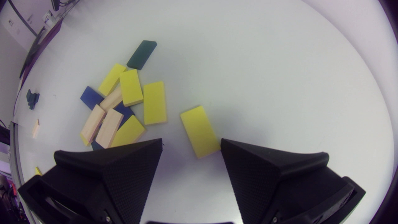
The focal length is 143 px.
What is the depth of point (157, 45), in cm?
16.4
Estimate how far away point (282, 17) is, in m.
0.168
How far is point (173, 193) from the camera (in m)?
0.105
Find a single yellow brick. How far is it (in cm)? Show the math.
Position in the image: (199, 130)
Edge pixels: (190, 109), (209, 154)
Span in pixels = √((209 − 190)² + (154 − 109)²) = 49 px
Real span ≈ 4.1 cm
Distance = focal length × real span ÷ span in pixels = 143 × 4.1 ÷ 49 = 12.0 cm
